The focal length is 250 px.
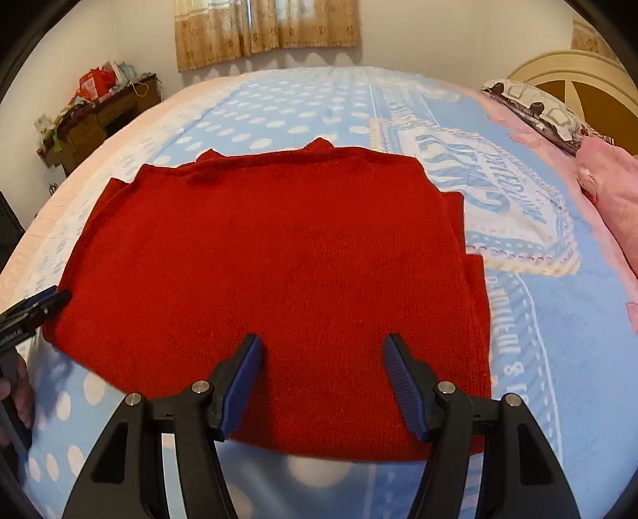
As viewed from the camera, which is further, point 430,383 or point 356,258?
point 356,258

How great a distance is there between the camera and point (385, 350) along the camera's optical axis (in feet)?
0.368

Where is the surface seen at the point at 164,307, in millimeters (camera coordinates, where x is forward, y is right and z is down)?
(141, -106, 22)

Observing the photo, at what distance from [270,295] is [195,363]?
61mm

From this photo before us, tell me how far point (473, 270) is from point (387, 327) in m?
0.075

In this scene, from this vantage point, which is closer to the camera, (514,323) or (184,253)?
(514,323)

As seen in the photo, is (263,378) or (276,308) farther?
(276,308)

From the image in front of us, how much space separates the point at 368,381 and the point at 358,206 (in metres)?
0.128

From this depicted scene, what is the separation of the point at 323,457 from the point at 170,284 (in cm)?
14.7

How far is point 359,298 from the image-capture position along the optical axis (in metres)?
0.136

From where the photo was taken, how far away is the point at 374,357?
0.378 ft

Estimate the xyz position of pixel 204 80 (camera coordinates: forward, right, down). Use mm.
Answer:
(1473, -1034, -1719)

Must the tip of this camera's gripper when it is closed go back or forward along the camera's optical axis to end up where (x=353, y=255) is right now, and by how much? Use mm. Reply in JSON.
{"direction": "forward", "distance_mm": 25}

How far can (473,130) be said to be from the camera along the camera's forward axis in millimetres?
348

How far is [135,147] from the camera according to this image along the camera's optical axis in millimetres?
385

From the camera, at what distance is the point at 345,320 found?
12.9cm

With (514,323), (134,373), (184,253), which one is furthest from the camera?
(184,253)

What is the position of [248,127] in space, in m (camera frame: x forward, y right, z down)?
(0.345, -0.123, -0.248)

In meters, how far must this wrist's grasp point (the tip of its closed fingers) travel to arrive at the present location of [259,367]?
0.037

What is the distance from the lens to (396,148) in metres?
0.276

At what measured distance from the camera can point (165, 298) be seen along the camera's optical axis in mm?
145

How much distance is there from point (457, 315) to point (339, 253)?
3.22 inches

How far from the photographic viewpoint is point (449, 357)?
108mm

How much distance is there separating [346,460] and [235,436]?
0.182 feet

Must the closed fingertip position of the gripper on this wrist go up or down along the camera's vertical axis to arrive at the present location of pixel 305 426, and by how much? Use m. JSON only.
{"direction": "down", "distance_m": 0.034}

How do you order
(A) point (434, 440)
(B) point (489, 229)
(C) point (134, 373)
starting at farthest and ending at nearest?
(B) point (489, 229)
(C) point (134, 373)
(A) point (434, 440)

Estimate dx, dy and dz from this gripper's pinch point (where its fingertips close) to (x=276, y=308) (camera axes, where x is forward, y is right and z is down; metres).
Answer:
(0.008, -0.026, -0.018)
